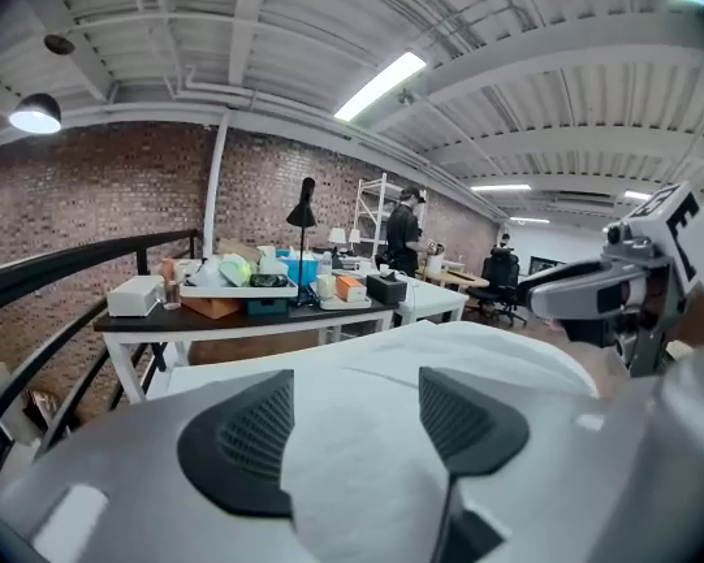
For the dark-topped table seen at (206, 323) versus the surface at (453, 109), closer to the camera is the dark-topped table seen at (206, 323).
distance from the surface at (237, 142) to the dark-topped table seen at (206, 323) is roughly 2.66 m
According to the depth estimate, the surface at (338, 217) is 3.04 m from the camera.
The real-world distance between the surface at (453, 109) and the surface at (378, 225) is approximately 1.97 m.
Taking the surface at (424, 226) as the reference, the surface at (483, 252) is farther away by 1.77 m.
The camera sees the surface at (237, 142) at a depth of 2.02 m.
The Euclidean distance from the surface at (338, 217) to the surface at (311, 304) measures 2.52 m.
